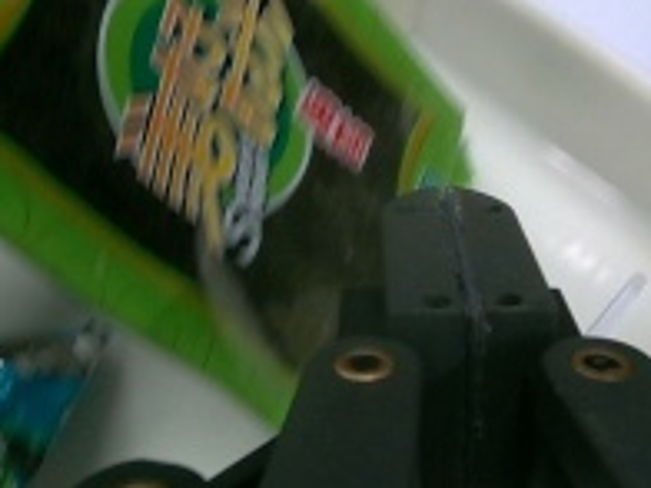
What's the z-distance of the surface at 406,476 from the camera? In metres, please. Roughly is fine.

0.06

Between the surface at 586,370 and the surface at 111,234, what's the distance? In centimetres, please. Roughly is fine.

8

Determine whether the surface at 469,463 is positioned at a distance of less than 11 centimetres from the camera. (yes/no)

yes

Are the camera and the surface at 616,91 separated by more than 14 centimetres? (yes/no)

yes

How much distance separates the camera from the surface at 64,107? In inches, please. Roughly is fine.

4

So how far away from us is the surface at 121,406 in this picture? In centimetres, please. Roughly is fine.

16

